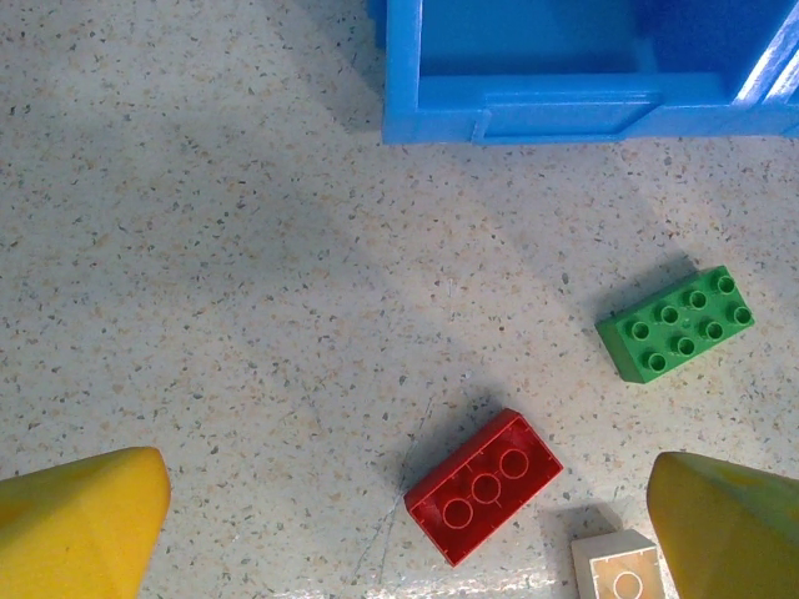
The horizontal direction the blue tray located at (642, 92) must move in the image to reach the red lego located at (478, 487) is left.
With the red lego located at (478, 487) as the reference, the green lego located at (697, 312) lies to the right in the picture.
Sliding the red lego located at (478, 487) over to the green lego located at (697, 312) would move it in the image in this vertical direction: up.
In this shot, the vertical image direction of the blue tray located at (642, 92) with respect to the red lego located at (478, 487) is up.
